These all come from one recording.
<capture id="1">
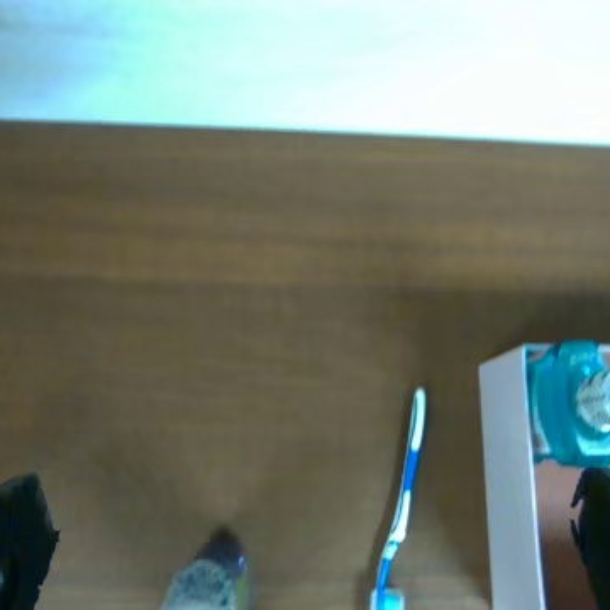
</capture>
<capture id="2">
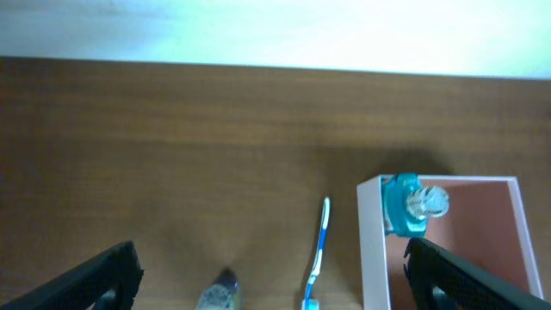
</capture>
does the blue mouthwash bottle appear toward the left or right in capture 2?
Right.

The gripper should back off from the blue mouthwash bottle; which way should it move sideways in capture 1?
Left.

